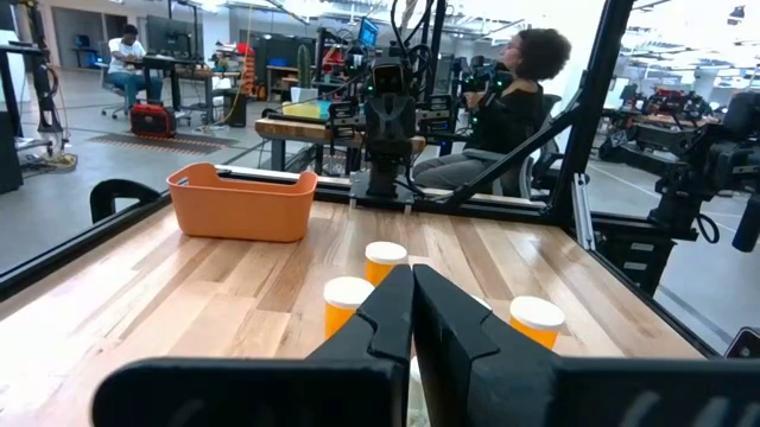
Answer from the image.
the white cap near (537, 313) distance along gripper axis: 18.6cm
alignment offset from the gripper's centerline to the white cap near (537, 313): right: 12.3cm / down: 13.6cm
